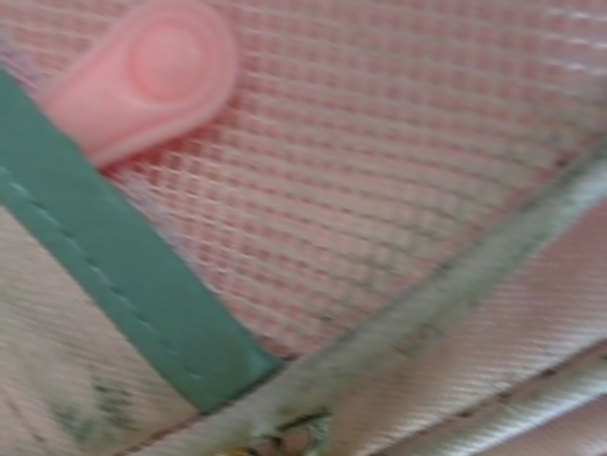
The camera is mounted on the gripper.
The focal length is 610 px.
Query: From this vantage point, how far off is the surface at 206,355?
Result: 7.2 centimetres
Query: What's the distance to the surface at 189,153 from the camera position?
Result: 6.9 centimetres
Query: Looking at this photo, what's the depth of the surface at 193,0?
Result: 6.7 centimetres
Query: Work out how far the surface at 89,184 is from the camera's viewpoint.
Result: 6.9 centimetres
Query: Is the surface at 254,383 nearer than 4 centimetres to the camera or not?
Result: No
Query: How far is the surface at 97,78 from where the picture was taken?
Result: 6.7 centimetres
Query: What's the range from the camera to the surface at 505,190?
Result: 6.7 centimetres
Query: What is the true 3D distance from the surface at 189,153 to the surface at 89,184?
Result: 1.2 centimetres
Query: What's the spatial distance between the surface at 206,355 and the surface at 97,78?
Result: 3.4 centimetres
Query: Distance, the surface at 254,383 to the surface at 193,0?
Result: 4.4 centimetres
